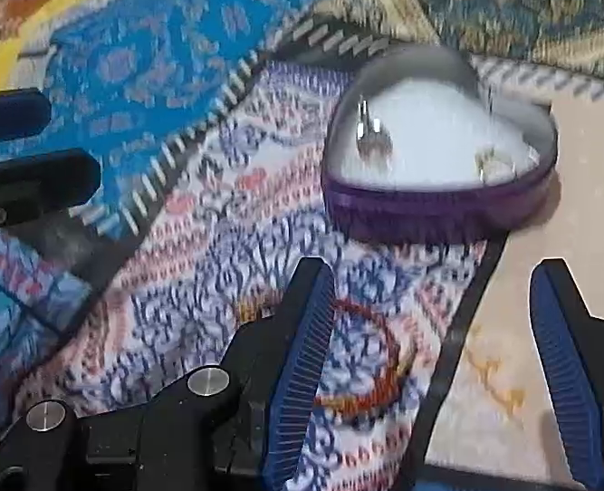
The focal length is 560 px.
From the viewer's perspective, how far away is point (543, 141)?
21.0cm

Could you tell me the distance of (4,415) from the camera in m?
0.227

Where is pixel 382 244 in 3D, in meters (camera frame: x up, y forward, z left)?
(0.001, 0.231, -0.033)

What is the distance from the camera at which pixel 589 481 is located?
0.067m

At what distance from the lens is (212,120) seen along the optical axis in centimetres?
31.0

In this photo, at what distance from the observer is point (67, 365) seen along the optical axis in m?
0.234

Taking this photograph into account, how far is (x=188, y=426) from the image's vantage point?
0.077m

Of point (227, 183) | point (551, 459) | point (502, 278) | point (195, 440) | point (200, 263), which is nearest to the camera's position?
point (195, 440)

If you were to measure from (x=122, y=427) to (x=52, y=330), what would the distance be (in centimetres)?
19.6

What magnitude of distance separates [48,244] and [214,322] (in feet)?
0.384

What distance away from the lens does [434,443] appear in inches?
6.82

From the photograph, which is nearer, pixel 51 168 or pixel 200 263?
pixel 51 168

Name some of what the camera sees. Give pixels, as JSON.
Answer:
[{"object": "silver ring", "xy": [371, 140]}, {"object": "red bangle", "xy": [374, 359]}, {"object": "gold ring", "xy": [497, 158]}]

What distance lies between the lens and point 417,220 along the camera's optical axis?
0.218 meters

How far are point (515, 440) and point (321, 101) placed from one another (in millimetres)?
207

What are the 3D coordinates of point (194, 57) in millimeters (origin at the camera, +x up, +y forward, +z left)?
(124, 364, 77)

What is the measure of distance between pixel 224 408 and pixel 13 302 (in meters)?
0.238

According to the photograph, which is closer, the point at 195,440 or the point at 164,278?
the point at 195,440
